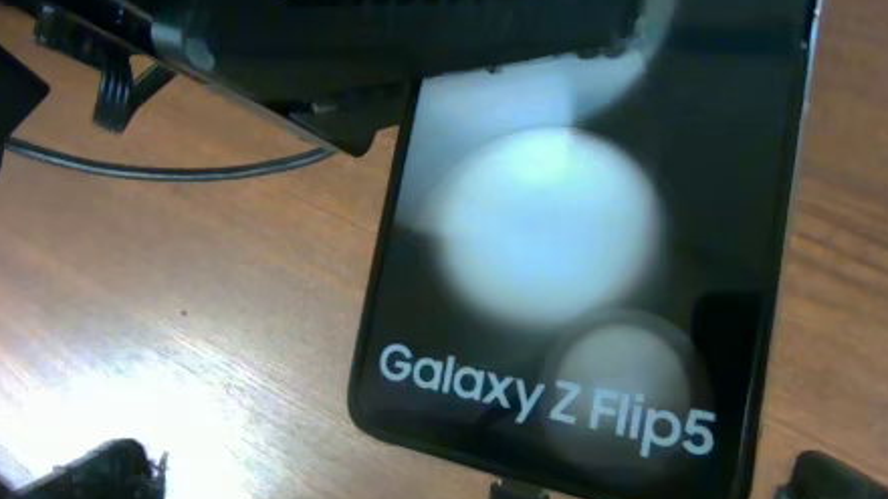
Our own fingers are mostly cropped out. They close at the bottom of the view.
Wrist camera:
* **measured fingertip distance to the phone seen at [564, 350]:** 2.6 centimeters
